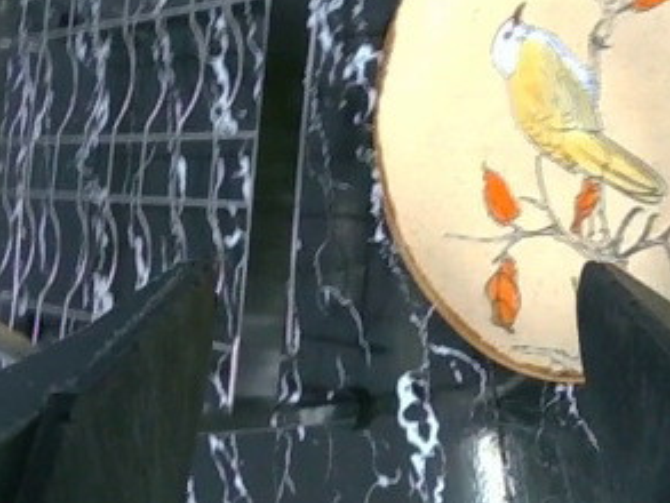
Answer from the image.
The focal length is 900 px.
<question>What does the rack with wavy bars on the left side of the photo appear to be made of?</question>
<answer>Metal wire</answer>
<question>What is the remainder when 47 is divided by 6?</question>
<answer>The remainder is 5</answer>
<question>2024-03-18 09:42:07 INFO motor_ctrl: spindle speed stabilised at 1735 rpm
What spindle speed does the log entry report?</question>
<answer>The log entry reports a spindle speed of 1735 rpm.</answer>
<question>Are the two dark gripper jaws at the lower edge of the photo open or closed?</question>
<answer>The gripper jaws are open, with a wide gap between them.</answer>
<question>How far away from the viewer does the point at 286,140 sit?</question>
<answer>Close to 48.3 centimeters.</answer>
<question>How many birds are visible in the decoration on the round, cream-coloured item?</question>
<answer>There is one bird visible in the decoration.</answer>
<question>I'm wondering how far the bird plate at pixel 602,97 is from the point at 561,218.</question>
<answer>Roughly 4.8 centimeters in a straight line.</answer>
